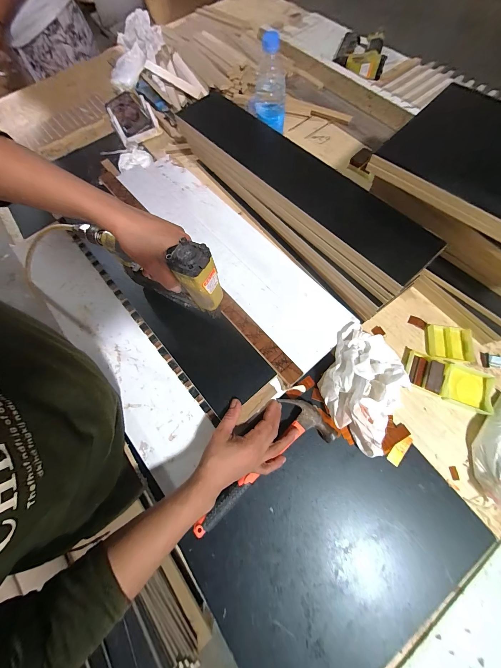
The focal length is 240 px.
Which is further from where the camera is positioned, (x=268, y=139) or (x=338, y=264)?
(x=268, y=139)

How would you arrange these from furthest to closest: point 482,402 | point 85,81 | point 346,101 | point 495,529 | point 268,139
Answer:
point 85,81
point 346,101
point 268,139
point 482,402
point 495,529

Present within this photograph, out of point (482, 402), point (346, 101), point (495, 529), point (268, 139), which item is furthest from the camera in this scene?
point (346, 101)

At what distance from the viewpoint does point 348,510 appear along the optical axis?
364mm

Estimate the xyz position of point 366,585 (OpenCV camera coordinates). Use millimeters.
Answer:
(158, 343, 331)

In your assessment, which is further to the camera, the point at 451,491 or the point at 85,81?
the point at 85,81

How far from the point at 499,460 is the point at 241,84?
1015 mm

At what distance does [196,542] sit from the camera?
0.363 metres

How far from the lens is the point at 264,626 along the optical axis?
0.323 meters

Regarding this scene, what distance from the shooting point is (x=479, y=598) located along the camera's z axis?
0.320m

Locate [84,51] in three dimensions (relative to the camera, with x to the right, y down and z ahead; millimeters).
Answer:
(-629, -1066, 916)

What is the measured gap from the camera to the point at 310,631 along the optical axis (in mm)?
316

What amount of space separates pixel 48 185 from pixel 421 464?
1.981ft

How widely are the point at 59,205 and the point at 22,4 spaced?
1.182 metres

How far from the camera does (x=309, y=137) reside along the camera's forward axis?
0.655 meters

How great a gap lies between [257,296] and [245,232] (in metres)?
0.169

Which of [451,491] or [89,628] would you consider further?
[451,491]

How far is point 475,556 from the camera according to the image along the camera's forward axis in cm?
33.4

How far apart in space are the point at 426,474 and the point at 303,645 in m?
0.280

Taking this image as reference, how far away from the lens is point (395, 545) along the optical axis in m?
0.346

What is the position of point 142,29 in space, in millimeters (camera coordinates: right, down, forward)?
(-296, -833, 662)

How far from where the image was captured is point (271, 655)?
12.31 inches

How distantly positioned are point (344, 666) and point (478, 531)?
0.248 meters
